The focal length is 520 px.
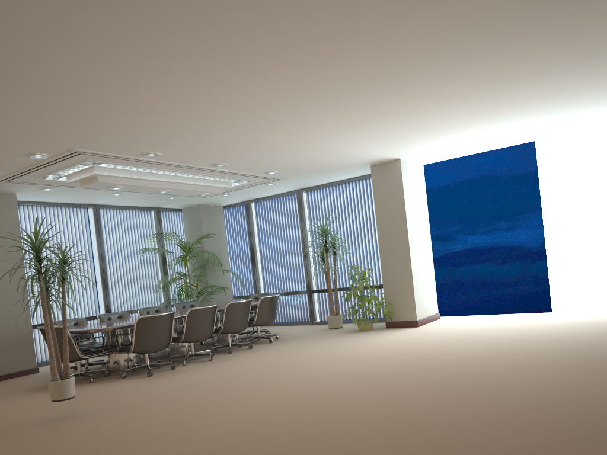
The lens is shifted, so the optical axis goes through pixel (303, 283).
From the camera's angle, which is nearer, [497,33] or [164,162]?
[497,33]

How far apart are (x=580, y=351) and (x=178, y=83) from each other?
16.7 feet

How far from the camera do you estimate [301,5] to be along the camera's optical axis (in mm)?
3576

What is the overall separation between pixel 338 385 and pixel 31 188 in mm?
6228

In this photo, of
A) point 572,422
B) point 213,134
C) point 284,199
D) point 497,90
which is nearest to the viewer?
point 572,422

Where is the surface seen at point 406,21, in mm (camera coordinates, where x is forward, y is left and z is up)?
(3985, -784, 1999)

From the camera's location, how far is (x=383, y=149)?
841 cm

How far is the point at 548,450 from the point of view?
3136 millimetres

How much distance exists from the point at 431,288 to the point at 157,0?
7.80 meters

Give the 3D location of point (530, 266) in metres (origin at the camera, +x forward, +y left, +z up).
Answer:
(33.31, -14.49, 1.07)

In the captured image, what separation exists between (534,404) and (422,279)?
577 cm

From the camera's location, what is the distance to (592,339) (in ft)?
21.3

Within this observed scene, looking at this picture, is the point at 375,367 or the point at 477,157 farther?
the point at 477,157

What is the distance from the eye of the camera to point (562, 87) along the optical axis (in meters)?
6.15

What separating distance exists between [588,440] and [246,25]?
361 centimetres

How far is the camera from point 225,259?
505 inches

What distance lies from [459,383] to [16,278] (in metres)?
7.32

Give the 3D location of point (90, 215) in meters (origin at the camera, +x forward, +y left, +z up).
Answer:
(10.74, 4.36, 1.38)

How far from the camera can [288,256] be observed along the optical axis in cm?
1206

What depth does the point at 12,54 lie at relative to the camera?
3846 mm

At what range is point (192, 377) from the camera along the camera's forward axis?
6.81 m

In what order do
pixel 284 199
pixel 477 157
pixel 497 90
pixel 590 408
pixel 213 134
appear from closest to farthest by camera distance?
1. pixel 590 408
2. pixel 497 90
3. pixel 213 134
4. pixel 284 199
5. pixel 477 157

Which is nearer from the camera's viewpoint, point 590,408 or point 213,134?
point 590,408
